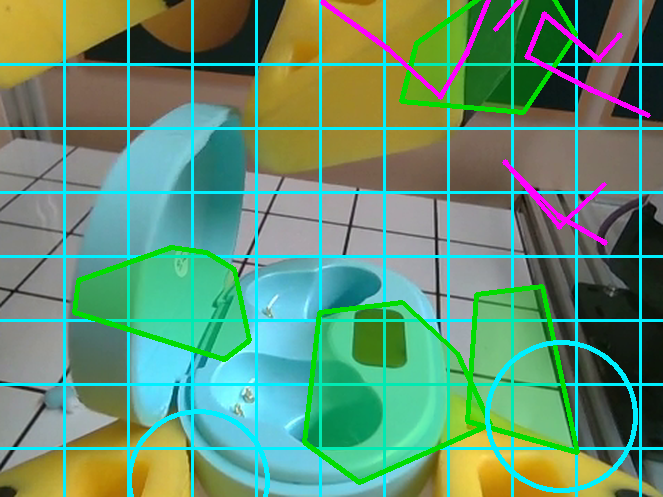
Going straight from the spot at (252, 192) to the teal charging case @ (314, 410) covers 61.6 centimeters.
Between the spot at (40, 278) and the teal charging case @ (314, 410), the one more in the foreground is the teal charging case @ (314, 410).
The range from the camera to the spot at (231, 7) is 67.4 centimeters.
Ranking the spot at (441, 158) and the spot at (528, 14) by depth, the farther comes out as the spot at (441, 158).
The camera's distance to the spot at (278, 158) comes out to 8.9 centimeters.
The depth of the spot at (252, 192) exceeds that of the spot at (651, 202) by 26.8 centimeters.
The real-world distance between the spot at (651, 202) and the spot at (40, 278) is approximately 53.7 centimeters.
